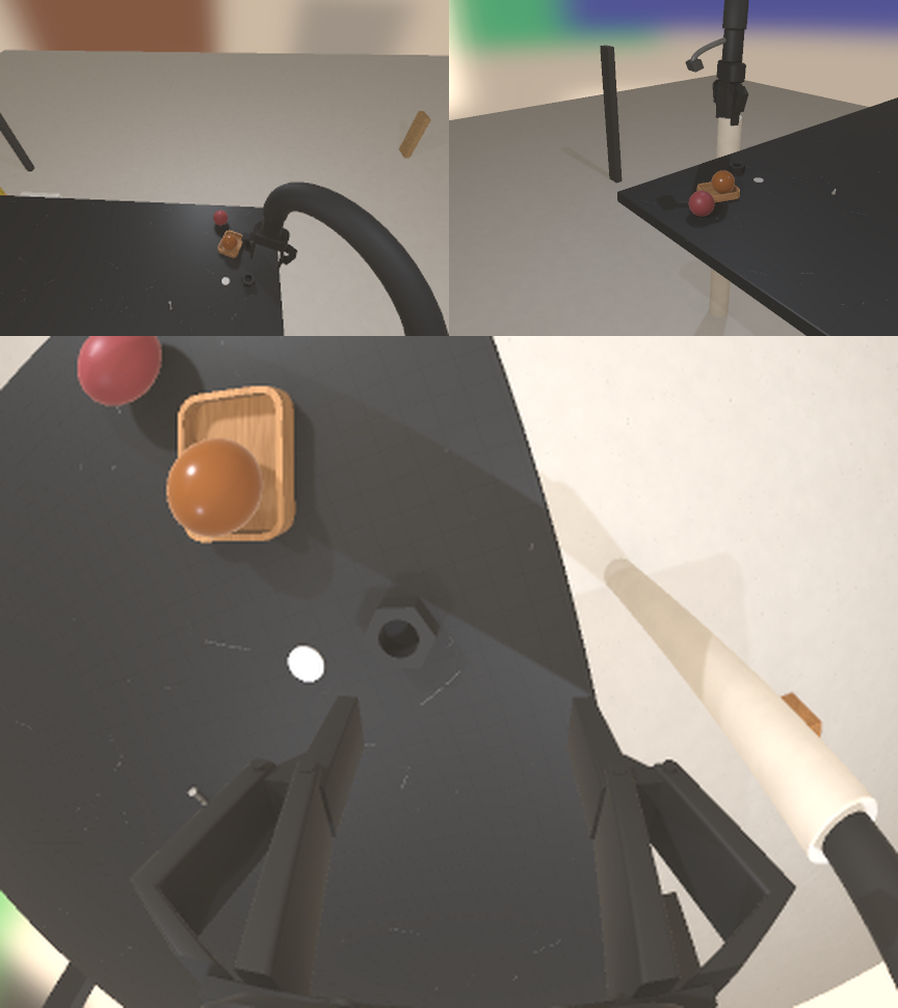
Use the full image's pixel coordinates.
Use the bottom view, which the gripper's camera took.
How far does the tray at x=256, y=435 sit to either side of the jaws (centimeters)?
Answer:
13 centimeters to the left
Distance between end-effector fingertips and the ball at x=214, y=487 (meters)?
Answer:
0.17 meters
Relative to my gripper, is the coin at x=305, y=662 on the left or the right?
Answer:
Left
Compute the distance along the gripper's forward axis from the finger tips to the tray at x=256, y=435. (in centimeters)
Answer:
14 centimeters
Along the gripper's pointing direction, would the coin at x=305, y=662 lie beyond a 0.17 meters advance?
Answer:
No
